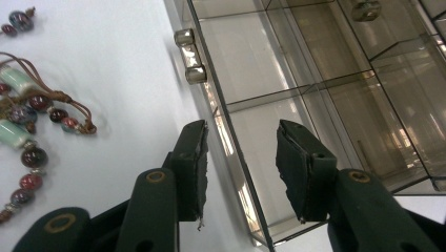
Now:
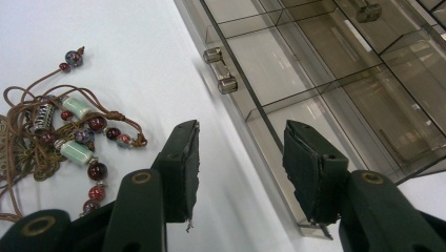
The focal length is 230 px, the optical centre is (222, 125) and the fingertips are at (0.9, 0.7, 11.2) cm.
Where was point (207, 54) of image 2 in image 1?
[178, 35]
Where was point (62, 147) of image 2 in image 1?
out of view
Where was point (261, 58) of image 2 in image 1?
[243, 46]
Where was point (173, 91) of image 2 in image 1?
[136, 73]
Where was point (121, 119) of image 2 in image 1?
[66, 100]
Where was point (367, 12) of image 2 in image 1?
[364, 9]
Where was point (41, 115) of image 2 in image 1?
out of view
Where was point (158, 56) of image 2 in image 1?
[125, 29]
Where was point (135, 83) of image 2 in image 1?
[93, 59]
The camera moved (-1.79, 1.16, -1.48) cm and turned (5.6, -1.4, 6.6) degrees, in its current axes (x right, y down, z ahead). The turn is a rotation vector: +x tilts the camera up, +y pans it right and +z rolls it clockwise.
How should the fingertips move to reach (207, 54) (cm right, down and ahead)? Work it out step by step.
Same point in image 1: (178, 35)
Lens distortion: small
Without the rotation = (178, 35) rotated by (-5.6, 1.4, -6.6) degrees = (177, 65)
Disparity in x = 177 − 207 = -30 px
Pixels from centre = 177 − 222 = -45 px
Depth = (focal length × move right − pixels from centre × move ahead) ÷ disparity = (230 × (-1.79) − (-45) × (-1.48)) ÷ (-30) = (-411.7 − 66.6) ÷ (-30) = -478.3 ÷ (-30) = 15.9 cm
Right of the camera = (x − centre x) × depth ÷ focal length = (207 − 222) × 15.9 ÷ 230 = -1.0 cm
Down from the camera = (y − centre y) × depth ÷ focal length = (54 − 125) × 15.9 ÷ 230 = -4.9 cm
Offset = (right, down, depth) − fingertips = (-1.0, -4.9, 15.9) − (0.9, 0.7, 11.2) = (-1.9, -5.6, 4.7) cm
Between the fingers? no
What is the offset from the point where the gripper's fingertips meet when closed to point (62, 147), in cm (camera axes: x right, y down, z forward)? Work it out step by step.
Same point in image 1: out of view, so can't triangulate
Depth ≈ 12.4 cm
Right of the camera = (x − centre x) × depth ÷ focal length = (62 − 222) × 12.4 ÷ 230 = -8.6 cm
Down from the camera = (y − centre y) × depth ÷ focal length = (147 − 125) × 12.4 ÷ 230 = 1.2 cm
Offset = (right, down, depth) − fingertips = (-8.6, 1.2, 12.4) − (0.9, 0.7, 11.2) = (-9.5, 0.5, 1.2) cm
Between the fingers? no
